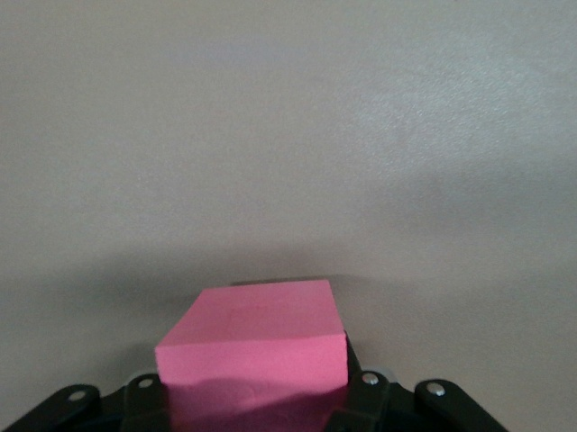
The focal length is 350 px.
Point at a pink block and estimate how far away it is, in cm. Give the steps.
Position in the image: (253, 360)
Edge pixels: (156, 356), (345, 356)
Size in pixels = 345 - 156 = 189 px
True size ~ 5.7 cm
Distance from the camera = focal length * true size / size in pixels = 350 * 5.7 / 189 = 10.6 cm
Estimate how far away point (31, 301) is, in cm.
19.0
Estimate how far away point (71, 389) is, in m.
0.10
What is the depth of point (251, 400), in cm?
10.5
